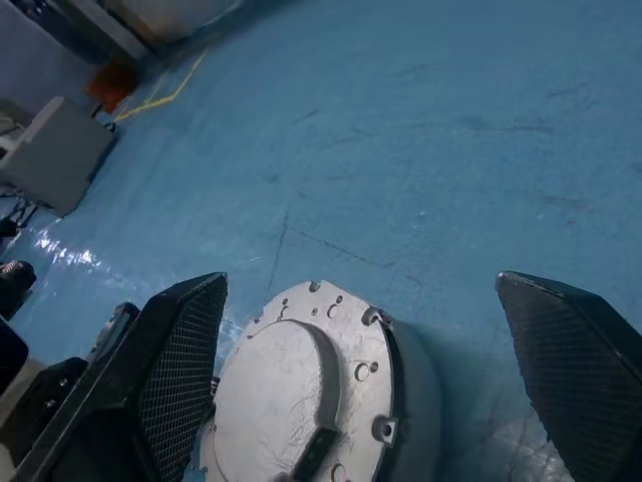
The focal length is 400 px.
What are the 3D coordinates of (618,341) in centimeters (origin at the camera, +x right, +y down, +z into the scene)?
(4.9, 1.6, 6.4)

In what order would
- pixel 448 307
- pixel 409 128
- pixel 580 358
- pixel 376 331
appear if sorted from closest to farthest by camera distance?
pixel 580 358 → pixel 376 331 → pixel 448 307 → pixel 409 128

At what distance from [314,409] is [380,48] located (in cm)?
27.8

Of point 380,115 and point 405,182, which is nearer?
point 405,182

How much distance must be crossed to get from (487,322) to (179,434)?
0.13 meters

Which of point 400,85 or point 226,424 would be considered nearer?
point 226,424

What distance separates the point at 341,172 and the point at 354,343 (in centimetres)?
15.0

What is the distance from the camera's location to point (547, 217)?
16.5 centimetres

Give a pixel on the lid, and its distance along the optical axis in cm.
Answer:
(287, 397), 13.6 cm

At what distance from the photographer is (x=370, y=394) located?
0.409ft

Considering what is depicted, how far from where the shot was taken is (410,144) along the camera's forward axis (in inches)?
9.27

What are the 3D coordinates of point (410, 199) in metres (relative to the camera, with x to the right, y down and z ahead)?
(0.051, -0.025, 0.216)

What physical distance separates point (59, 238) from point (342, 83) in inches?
23.15

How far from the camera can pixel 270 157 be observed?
333 mm

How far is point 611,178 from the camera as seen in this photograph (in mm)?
156

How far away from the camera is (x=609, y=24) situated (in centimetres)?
19.0

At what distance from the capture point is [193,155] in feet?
1.49

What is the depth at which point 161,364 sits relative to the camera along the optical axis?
0.213 feet
